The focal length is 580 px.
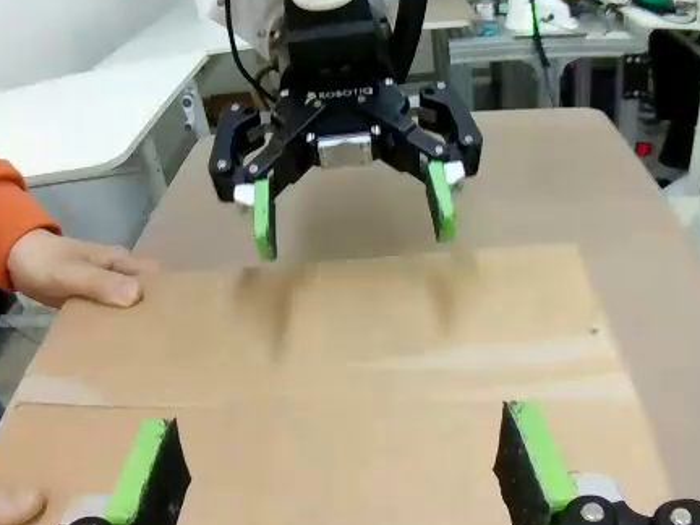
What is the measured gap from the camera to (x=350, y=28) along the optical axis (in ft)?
0.98

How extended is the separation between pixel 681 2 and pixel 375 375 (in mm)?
1869

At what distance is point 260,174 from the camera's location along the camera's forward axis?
0.966ft

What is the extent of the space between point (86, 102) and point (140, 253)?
26.93 inches

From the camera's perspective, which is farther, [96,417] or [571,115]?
[571,115]

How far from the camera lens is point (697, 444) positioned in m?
0.34

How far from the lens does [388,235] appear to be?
1.874 feet

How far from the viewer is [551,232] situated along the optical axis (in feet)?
1.80

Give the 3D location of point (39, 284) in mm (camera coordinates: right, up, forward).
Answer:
(-219, -15, 373)

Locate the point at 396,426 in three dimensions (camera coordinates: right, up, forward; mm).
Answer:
(22, -77, 267)

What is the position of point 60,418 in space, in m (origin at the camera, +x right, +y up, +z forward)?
(-0.157, -0.086, 0.285)

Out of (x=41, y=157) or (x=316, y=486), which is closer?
(x=316, y=486)

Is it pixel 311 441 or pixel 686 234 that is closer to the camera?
pixel 311 441

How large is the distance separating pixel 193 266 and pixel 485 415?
0.37 metres

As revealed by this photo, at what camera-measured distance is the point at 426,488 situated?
23.8 cm

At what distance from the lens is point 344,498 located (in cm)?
23.7

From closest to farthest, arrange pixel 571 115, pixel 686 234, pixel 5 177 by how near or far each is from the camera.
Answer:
pixel 5 177
pixel 686 234
pixel 571 115

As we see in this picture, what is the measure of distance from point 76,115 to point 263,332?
36.95 inches

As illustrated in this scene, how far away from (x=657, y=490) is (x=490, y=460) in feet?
0.26

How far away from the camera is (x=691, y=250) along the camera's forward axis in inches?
19.84

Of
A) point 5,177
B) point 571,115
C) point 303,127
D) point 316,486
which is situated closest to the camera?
point 316,486

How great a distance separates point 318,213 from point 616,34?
141.1 centimetres

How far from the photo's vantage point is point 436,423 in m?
0.27
